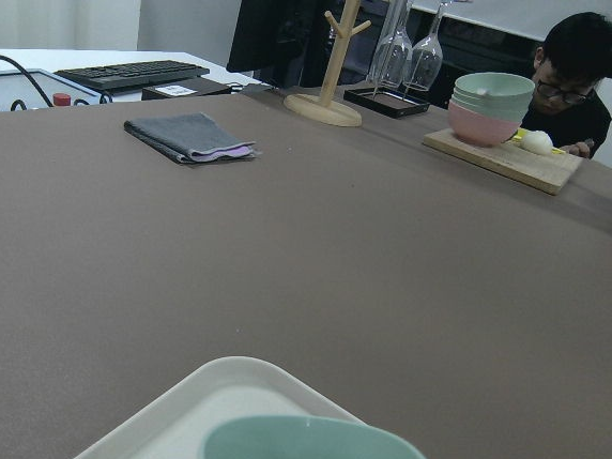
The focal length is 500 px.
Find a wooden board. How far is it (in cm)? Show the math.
Pixel: (546, 173)
Opposite edges: (426, 145), (570, 176)
Size in the image = sqrt((570 - 426)^2 + (176 - 145)^2) = 147 px
True size ≈ 25.0 cm
Distance from the camera = focal length * true size / size in the image = 500 * 25.0 / 147 = 85.0 cm
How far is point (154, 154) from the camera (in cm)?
56.1
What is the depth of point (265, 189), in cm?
54.4
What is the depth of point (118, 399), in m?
0.26
